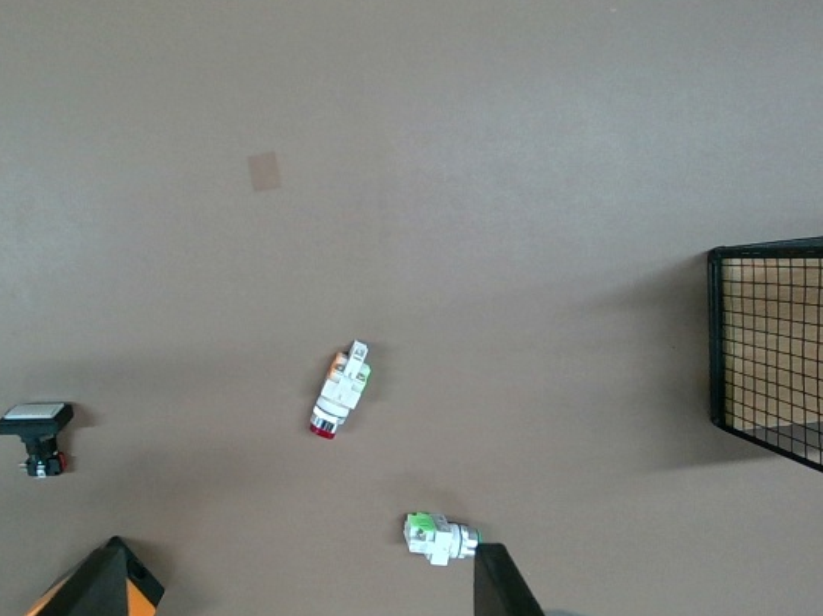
If the red button located at column 340, row 393 were spun around to face directly toward the white cap located at column 35, row 429, which side of the picture would it be facing, left or right?
Answer: Left
If the arm on the image's right takes whichever of the two is further right, which does it take, the white cap located at column 35, row 429 or the red button located at column 340, row 393?
Answer: The red button
